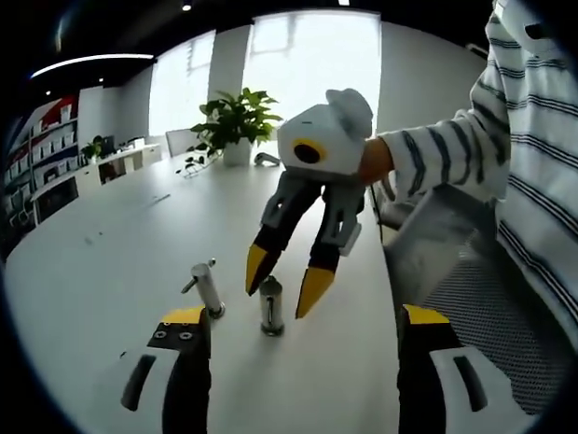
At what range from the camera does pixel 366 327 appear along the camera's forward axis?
18.6 cm

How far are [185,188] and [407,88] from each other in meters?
2.495

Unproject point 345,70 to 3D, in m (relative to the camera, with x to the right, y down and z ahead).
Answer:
(0.645, -1.781, 1.844)

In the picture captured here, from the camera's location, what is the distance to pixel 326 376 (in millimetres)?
136

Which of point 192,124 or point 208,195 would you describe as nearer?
point 208,195

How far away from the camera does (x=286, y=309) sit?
0.691 ft

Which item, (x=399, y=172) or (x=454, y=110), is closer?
(x=399, y=172)

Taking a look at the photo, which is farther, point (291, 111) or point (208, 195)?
point (291, 111)

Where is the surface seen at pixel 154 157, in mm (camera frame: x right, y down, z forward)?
(-2157, -959, 2522)

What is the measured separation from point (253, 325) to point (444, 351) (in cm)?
18.4

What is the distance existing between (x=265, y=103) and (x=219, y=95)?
7.422 ft

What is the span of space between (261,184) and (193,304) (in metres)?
0.464

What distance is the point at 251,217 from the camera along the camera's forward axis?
40.8 centimetres

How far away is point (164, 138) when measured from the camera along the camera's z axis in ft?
10.231

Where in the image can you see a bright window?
[310,50]

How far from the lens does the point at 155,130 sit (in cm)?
310.9

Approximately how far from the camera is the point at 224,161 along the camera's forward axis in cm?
85.9

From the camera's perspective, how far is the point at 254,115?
77.5 centimetres

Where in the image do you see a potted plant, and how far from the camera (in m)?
[233,120], 0.759 m
